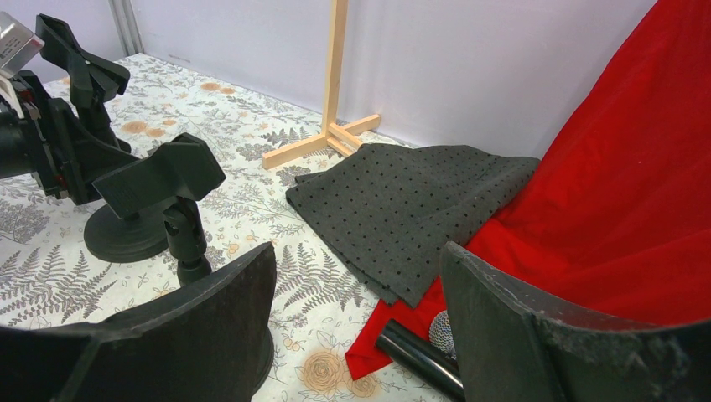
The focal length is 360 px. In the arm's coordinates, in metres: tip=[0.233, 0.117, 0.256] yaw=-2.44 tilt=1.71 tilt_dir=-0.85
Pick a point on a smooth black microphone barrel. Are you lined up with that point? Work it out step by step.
Smooth black microphone barrel: at (416, 355)
Going straight down, the gripper lands: below the picture
Error right in the picture ≈ 0.085 m
Error up in the picture ≈ 0.065 m
Picture right, in the arm's axes = (cos(yaw), sin(yaw)) = (cos(-2.44), sin(-2.44)) = (-0.764, -0.645)
Picture up, in the arm's axes = (-sin(yaw), cos(yaw)) = (0.645, -0.764)
Move = error right * picture right + error up * picture up = 0.085 * (-0.764, -0.645) + 0.065 * (0.645, -0.764) = (-0.023, -0.104) m
New position = tip + move = (0.233, 0.117) + (-0.023, -0.104) = (0.210, 0.013) m
Distance to move = sqrt((-0.023)^2 + (-0.104)^2) = 0.107 m
Lined up (within 0.02 m)? 0.107 >= 0.02, so no
